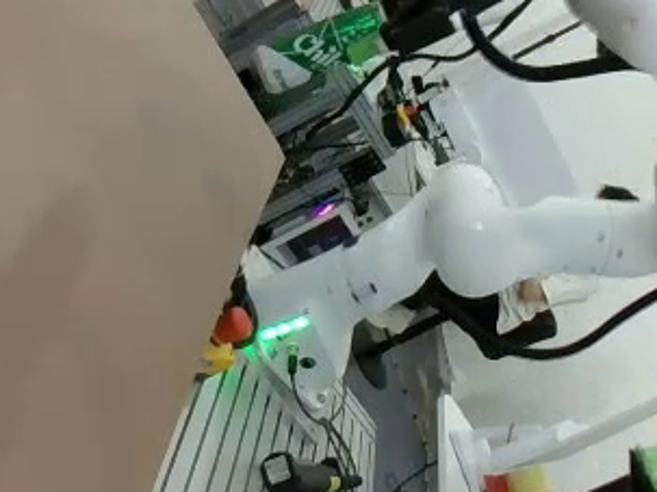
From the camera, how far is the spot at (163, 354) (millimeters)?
Roughly 671 millimeters.
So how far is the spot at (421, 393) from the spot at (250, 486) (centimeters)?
My estimate is 329.0 centimeters.
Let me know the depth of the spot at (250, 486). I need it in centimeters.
That's 94.0 centimeters.
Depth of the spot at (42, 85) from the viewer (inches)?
It's roughly 25.7 inches from the lens.
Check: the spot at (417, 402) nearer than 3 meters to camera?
No.
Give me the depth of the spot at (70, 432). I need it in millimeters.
Approximately 521 millimeters.
